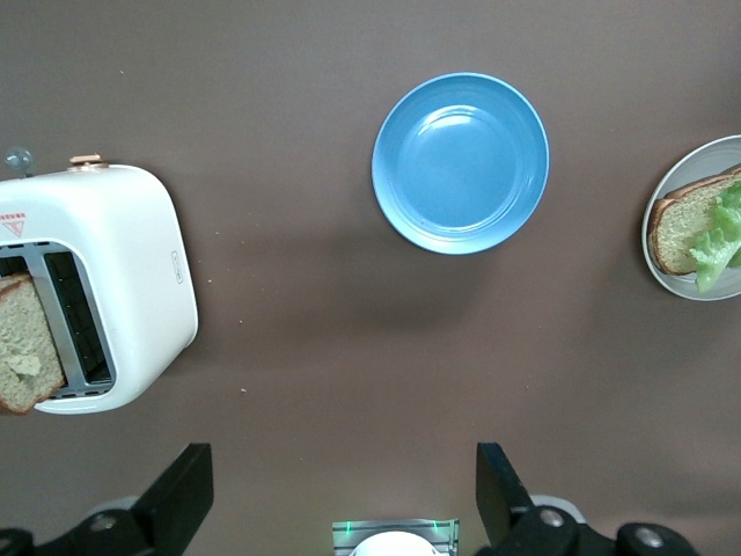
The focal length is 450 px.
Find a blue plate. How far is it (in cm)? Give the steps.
Location: (461, 145)
Opposite edges: (460, 73), (460, 253)
Apparent span = 253 - 73 = 180 px
True span ≈ 19.6 cm
Distance = focal length · true span / apparent span = 450 · 19.6 / 180 = 49.0 cm
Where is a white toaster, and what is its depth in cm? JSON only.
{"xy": [94, 231], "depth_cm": 38.0}
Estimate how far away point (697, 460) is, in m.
0.664
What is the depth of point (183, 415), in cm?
61.8
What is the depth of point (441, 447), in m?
0.646
